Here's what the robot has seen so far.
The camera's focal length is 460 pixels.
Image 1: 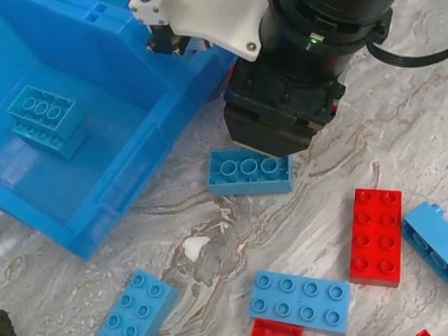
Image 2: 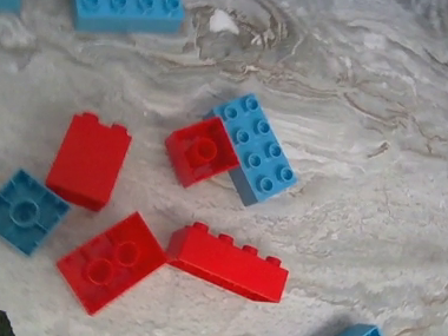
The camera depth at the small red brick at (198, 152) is 27.5 centimetres.
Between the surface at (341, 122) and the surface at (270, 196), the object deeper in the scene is the surface at (341, 122).
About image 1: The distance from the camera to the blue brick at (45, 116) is 40.9 centimetres.
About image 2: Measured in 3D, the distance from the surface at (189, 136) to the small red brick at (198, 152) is 1.1 centimetres.
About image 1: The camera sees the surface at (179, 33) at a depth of 26.5 centimetres.
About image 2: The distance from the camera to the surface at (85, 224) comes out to 25.5 centimetres.
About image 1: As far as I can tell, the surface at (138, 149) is 34.8 centimetres from the camera.
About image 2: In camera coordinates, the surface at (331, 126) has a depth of 33.5 centimetres.
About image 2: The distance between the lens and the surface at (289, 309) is 29.0 centimetres.
